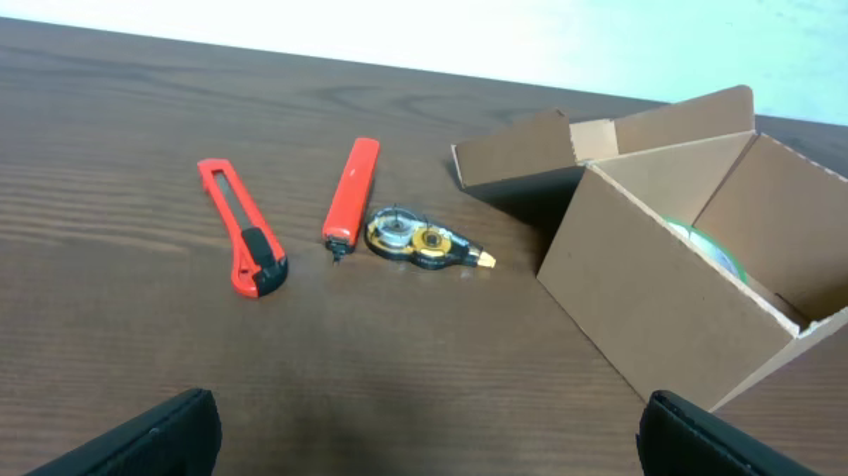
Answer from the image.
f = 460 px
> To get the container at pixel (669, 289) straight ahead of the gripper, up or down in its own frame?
down
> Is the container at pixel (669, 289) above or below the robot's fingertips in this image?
above
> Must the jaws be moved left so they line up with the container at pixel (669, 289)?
no
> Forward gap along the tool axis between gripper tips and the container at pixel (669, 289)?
approx. 13.6 centimetres
